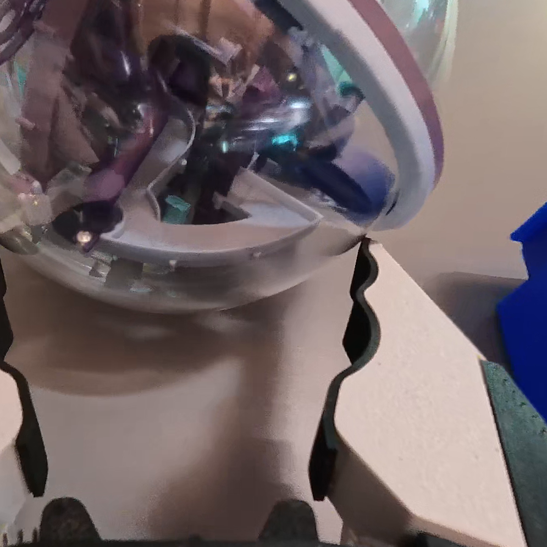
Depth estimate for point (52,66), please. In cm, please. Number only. 7.8
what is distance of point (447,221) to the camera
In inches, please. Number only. 9.6
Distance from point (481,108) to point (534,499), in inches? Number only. 10.5
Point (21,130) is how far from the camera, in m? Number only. 0.085
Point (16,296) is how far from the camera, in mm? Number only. 173
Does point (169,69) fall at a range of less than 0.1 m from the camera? Yes
